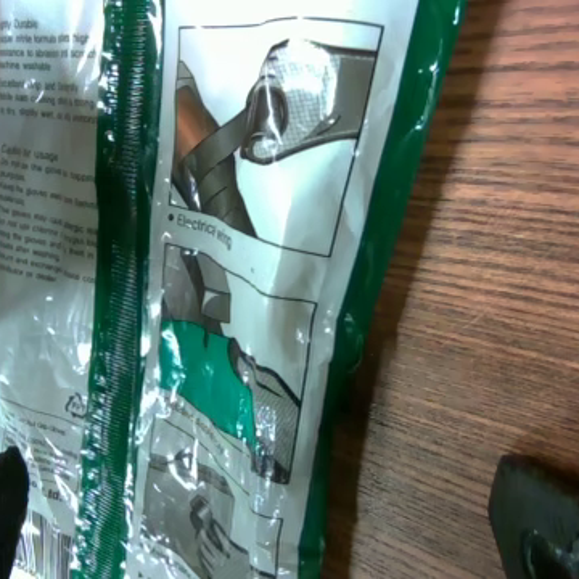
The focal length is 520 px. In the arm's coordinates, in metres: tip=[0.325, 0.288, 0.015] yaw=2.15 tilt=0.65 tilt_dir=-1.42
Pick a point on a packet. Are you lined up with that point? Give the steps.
Packet: at (232, 290)
Spot straight below the gripper: (285, 459)
Offset right in the picture ≈ -0.012 m
Offset up in the picture ≈ 0.033 m
Picture right, in the arm's axes = (cos(yaw), sin(yaw)) = (cos(2.15), sin(2.15)) = (-0.547, 0.837)
Picture up, in the arm's axes = (-sin(yaw), cos(yaw)) = (-0.837, -0.547)
Move = offset right · picture right + offset up · picture up = -0.012 · (-0.547, 0.837) + 0.033 · (-0.837, -0.547) = (-0.021, -0.028) m
New position = tip + move = (0.325, 0.288) + (-0.021, -0.028) = (0.304, 0.260) m
Length of the move = √((-0.021)² + (-0.028)²) = 0.035 m
Lined up (within 0.02 m)? 0.035 ≥ 0.02, so no
